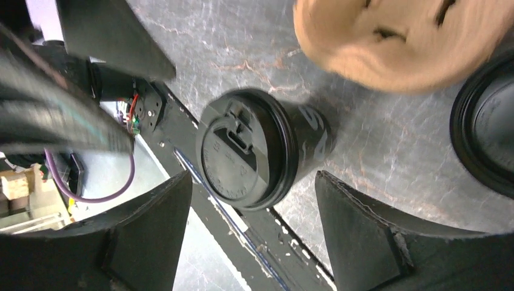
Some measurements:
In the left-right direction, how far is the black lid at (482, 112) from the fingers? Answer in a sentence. The TCP must translate sideways to align with the black lid at (482, 112), by 14.6cm right.
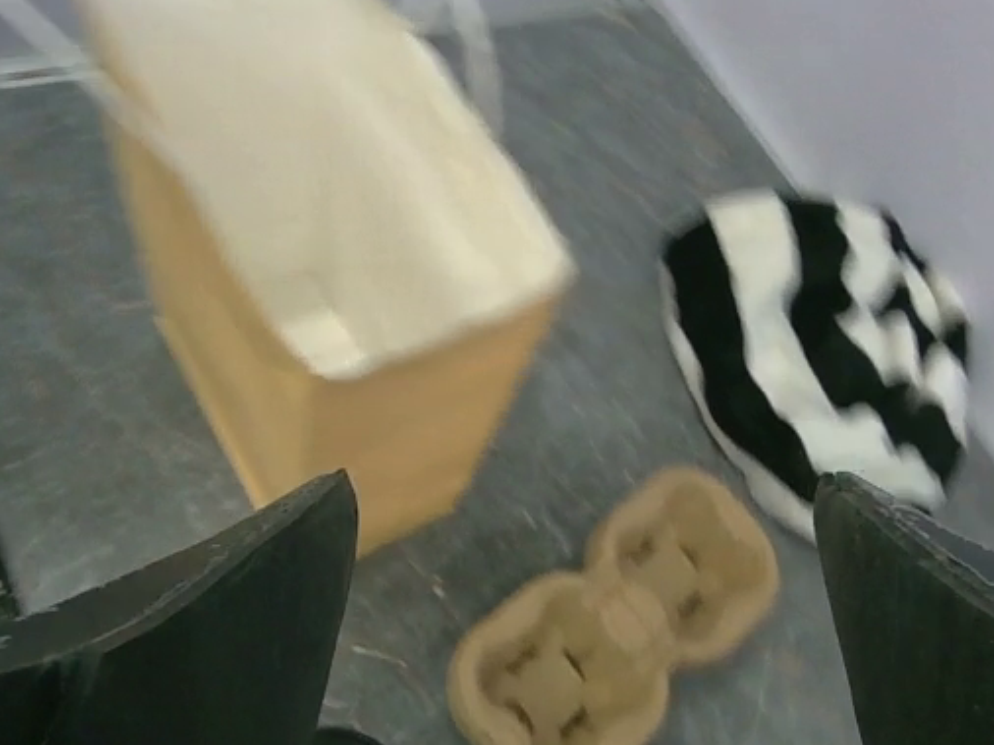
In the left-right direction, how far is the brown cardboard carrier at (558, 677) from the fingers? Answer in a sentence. The TCP must translate sideways to align with the brown cardboard carrier at (558, 677), by 1.8cm left.
